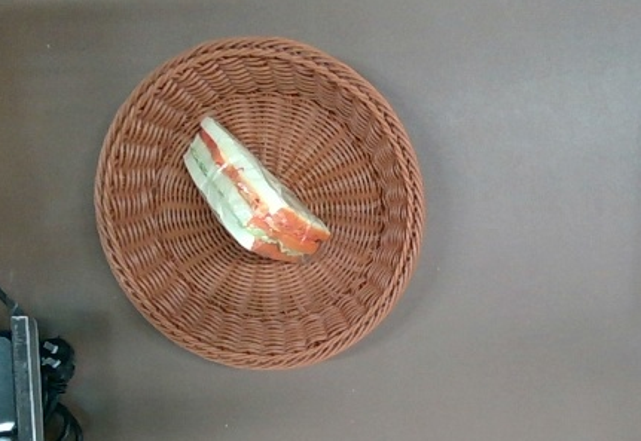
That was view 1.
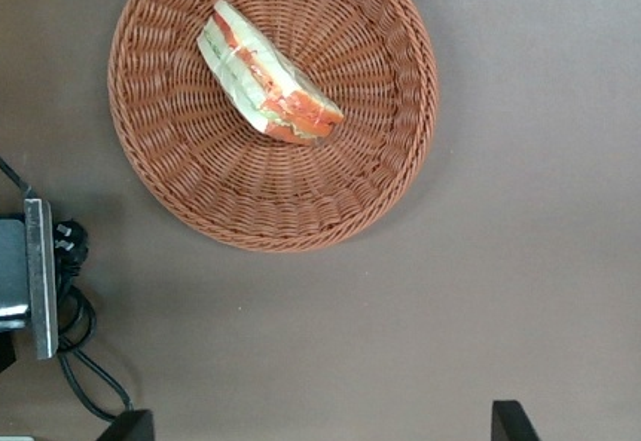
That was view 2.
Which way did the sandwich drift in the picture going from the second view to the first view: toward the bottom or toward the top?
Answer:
Toward the bottom.
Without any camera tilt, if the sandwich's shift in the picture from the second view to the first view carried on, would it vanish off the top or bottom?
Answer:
Bottom.
